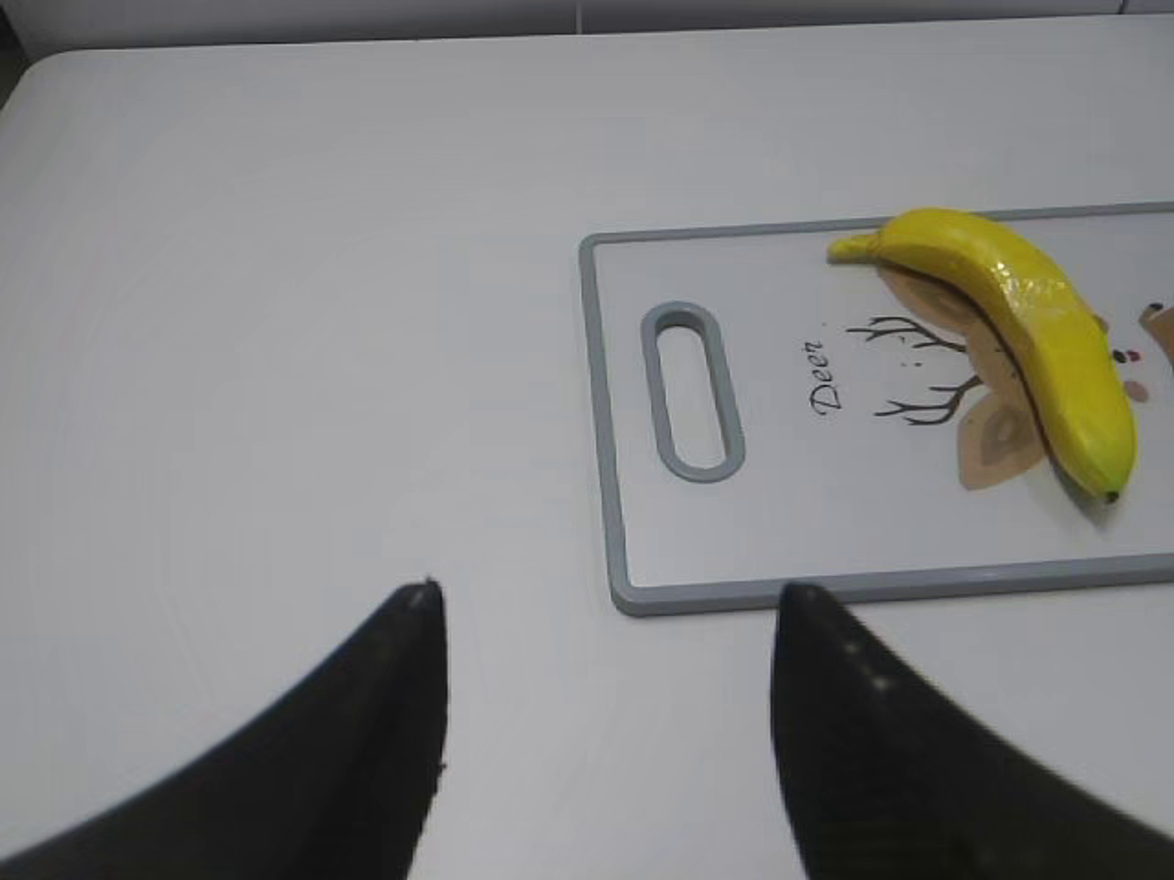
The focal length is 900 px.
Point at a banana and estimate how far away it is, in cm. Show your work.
Position in the image: (1024, 294)
Edge pixels: (894, 218), (1134, 434)
Span in the image = sqrt((1134 - 894)**2 + (434 - 218)**2) = 323 px
Real span ~ 16.2 cm
Depth = focal length * real span / span in the image = 900 * 16.2 / 323 = 45.1 cm
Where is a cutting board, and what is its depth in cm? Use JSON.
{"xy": [877, 468], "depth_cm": 40.7}
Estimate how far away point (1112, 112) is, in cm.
57.5
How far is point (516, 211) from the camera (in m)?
0.531
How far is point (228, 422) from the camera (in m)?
0.437
